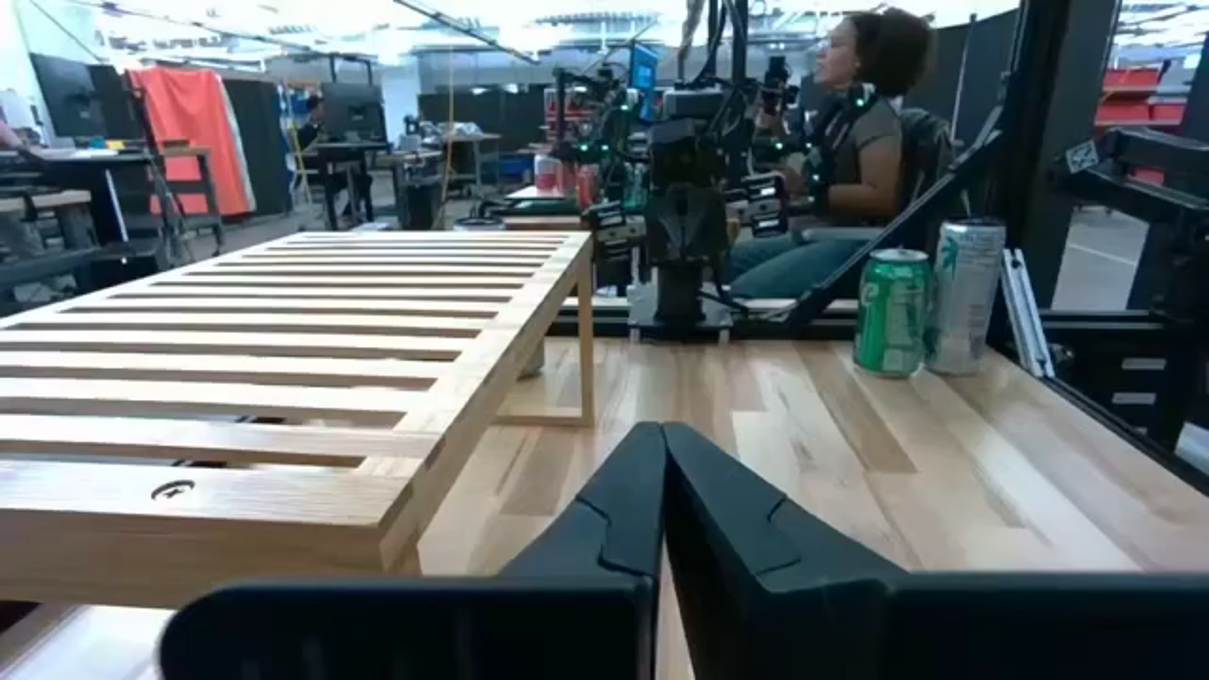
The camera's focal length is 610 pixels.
Along whichever side is longest, how long is the can near (892, 312)? (Unit: centimeters) Number only. 12.7
Say the depth of the can near (892, 312). (Unit: centimeters) Number only. 59.9
